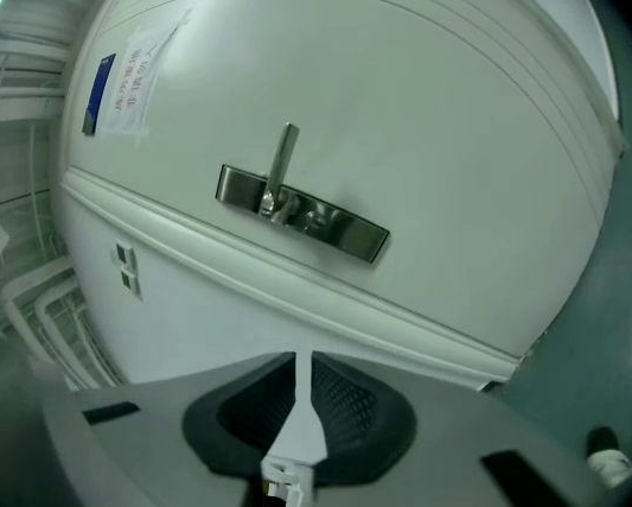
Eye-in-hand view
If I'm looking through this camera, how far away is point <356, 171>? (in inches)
Approx. 10.9 in
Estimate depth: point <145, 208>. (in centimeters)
Approx. 33.1 cm
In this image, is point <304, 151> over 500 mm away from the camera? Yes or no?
No
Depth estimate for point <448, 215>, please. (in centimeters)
Approx. 28.5 cm
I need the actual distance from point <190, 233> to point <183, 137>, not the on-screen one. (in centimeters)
Approx. 20.4 cm
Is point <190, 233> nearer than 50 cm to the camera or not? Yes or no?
Yes
